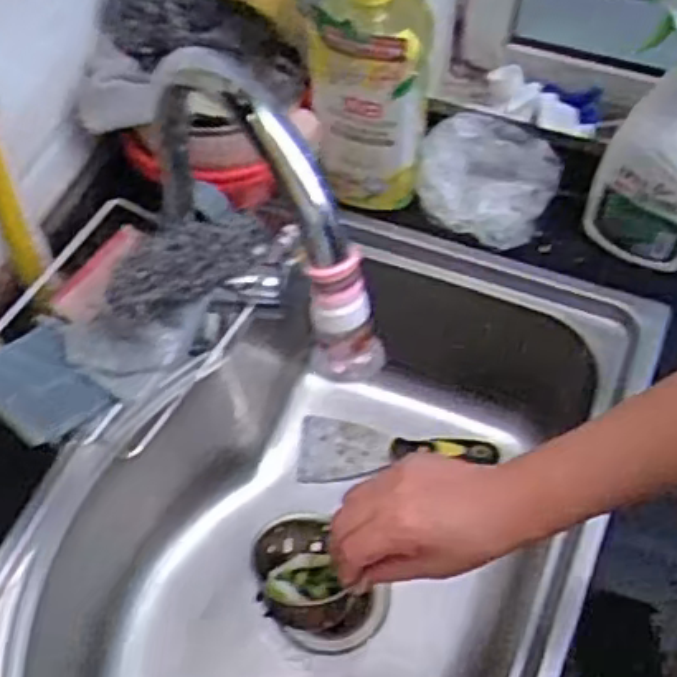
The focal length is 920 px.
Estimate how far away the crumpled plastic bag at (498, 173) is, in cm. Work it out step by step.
Endpoints: (423, 138), (556, 194)
Physical span ≈ 13.2 cm
Span in the image = √((556 − 423)² + (194 − 138)²) = 144 px
Distance from the camera = focal length × physical span / span in the image = 920 × 13.2 / 144 = 84.3 cm
